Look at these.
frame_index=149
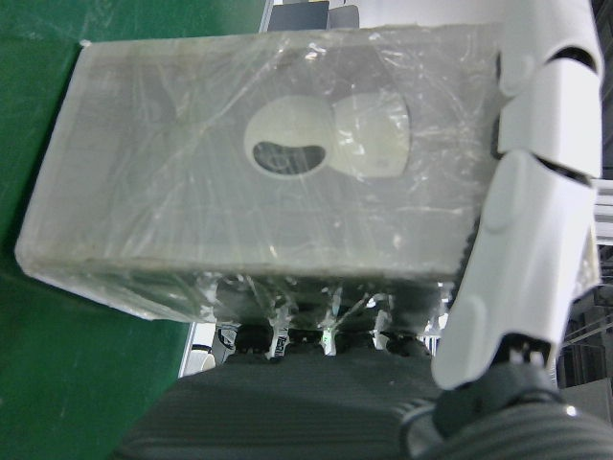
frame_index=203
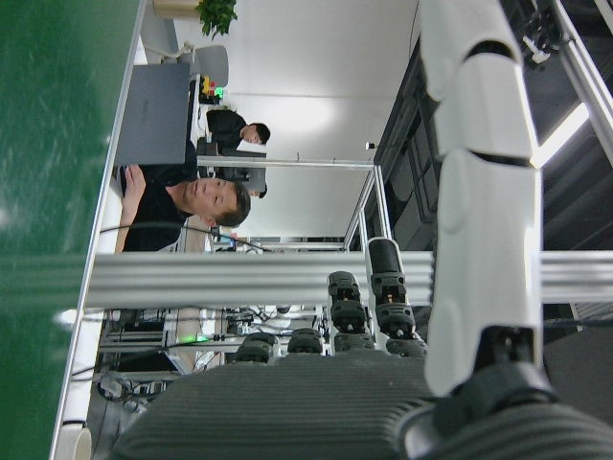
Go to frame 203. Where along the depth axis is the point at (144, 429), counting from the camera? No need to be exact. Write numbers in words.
Nine centimetres
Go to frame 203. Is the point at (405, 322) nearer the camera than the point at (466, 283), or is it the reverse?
The point at (466, 283)
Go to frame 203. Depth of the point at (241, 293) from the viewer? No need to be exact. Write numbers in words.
Sixty-one centimetres
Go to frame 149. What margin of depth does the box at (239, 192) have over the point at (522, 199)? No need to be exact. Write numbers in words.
Three centimetres
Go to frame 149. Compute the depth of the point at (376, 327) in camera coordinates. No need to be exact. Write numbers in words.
Seventeen centimetres
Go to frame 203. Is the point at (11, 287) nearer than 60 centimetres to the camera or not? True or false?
True
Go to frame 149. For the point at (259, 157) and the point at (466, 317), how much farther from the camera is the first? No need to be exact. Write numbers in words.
Three centimetres
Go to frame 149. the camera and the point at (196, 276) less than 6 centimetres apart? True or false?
False
